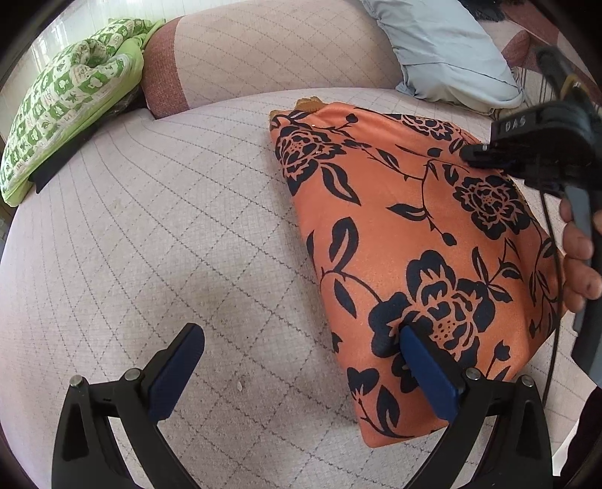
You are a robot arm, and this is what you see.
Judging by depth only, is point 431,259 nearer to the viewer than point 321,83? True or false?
true
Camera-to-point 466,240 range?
approx. 11.3 cm
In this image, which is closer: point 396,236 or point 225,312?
point 396,236
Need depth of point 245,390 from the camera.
approx. 12.1 cm
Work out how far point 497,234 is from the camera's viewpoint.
approx. 11.3 cm
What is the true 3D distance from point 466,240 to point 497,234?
approx. 3.4 cm
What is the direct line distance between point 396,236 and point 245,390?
approx. 12.3 cm
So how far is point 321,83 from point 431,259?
approx. 39.7 cm
